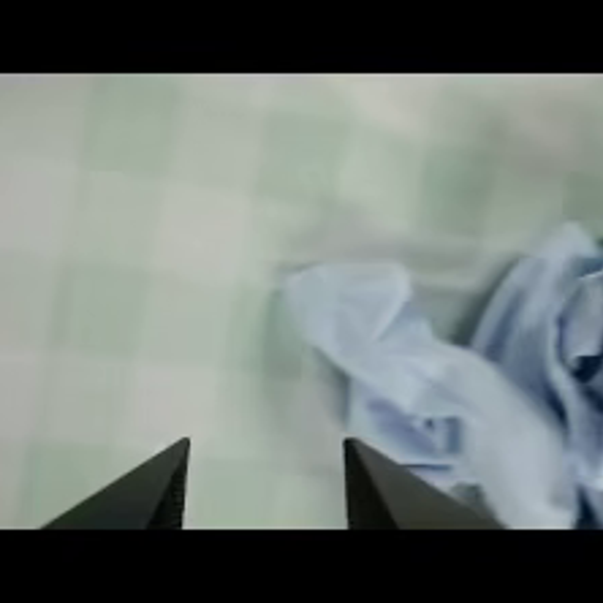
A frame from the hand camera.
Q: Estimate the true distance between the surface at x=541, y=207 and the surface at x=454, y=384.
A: They're about 10.6 cm apart.
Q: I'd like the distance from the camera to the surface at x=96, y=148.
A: It's 28.3 cm away.
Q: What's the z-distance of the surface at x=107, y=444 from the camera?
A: It's 28.7 cm away.
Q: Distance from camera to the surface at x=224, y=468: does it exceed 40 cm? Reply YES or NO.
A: NO
